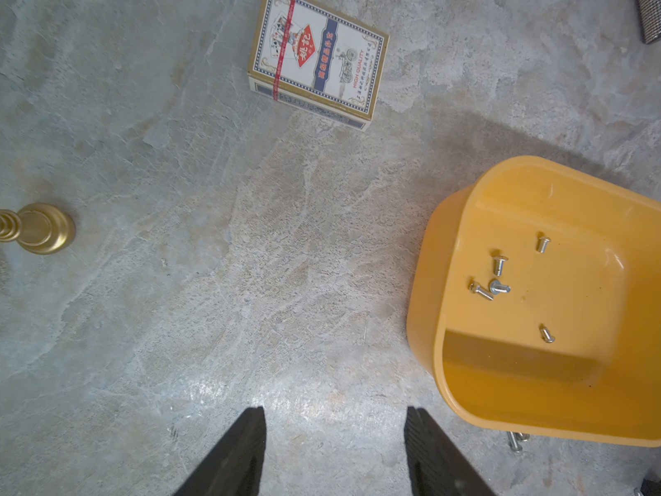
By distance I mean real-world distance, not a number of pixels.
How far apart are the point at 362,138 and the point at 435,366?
15.9cm

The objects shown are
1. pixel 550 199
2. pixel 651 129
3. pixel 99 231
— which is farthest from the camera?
pixel 651 129

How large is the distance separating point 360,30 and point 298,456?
11.58 inches

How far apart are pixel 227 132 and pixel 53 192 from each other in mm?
112

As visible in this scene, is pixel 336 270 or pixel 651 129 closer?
pixel 336 270

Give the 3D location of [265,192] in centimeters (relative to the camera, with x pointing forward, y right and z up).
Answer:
(20.3, -4.7, 3.7)

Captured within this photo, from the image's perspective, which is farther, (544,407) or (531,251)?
(531,251)

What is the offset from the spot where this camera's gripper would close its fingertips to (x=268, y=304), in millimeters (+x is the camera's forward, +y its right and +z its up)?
(112, -48, 15)

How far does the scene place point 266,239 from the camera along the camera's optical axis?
8.03 inches

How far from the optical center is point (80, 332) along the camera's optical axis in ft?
0.601

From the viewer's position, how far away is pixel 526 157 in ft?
0.552

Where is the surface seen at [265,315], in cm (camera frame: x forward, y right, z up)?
(20.4, -4.8, -4.7)

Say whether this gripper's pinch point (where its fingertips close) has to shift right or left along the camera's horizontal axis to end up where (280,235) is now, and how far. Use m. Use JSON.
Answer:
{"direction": "left", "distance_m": 0.040}

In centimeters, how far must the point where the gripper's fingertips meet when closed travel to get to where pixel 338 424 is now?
14.4

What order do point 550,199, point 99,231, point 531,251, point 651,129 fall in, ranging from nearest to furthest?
point 99,231, point 550,199, point 531,251, point 651,129

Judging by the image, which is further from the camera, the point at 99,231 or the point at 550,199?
the point at 550,199

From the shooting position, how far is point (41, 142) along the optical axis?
17.9 cm

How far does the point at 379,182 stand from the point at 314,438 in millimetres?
194

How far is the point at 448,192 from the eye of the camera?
0.230m

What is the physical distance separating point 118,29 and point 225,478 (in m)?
0.244

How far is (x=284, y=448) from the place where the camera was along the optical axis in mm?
208

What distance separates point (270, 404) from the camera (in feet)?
0.675

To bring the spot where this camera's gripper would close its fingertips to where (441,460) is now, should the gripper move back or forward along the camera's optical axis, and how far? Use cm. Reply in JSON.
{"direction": "back", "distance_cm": 2.9}

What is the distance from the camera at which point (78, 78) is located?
0.182m

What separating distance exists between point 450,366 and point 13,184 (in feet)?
1.067

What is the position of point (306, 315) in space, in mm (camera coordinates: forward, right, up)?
(210, -18, -48)

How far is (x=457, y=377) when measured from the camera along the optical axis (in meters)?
0.214
